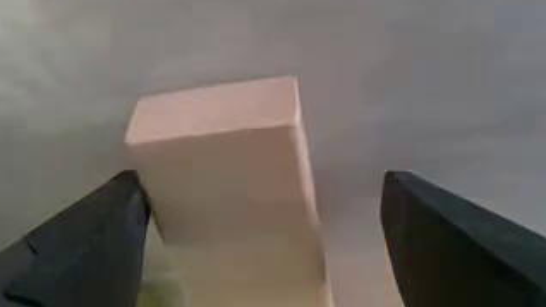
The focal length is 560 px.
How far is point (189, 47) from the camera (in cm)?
10.3
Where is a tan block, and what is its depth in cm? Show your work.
Location: (236, 206)
Edge pixels: (162, 236), (316, 211)
Size in pixels = √((316 - 162)² + (236 - 211)²) = 156 px
Actual size ≈ 3.0 cm
Depth = focal length × actual size / size in pixels = 560 × 3.0 / 156 = 10.8 cm
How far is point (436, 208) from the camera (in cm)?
8.4
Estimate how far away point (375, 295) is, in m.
0.136
